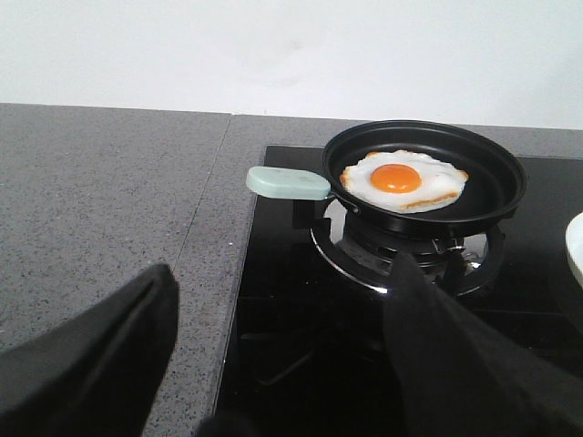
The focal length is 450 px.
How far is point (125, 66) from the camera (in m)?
0.634
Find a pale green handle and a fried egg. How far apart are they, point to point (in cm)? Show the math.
Pale green handle: at (274, 182), depth ≈ 29.9 cm
Fried egg: at (402, 181), depth ≈ 37.8 cm
Gap in the image plane ≈ 10.5 cm
Depth gap = 37.8 − 29.9 = 7.9 cm
Distance = √(gap in the image plane² + depth gap²) = √(10.5² + 7.9²) = 13.1 cm
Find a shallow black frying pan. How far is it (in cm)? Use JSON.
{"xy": [495, 188], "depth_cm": 38.4}
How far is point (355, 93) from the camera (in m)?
0.643
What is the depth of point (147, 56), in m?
0.625
